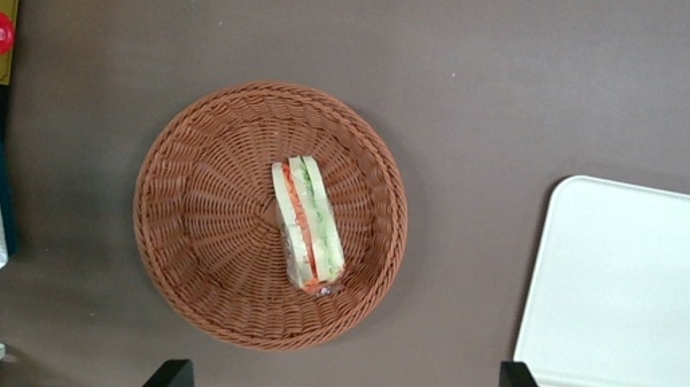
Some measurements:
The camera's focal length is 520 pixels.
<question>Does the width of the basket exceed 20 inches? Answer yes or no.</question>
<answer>no</answer>
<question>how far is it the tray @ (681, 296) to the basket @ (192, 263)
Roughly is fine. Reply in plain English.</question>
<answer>The straight-line distance between the tray and the basket is 23 inches.</answer>
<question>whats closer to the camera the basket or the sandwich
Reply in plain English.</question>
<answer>Out of the basket and the sandwich, closest to the camera is the sandwich.</answer>
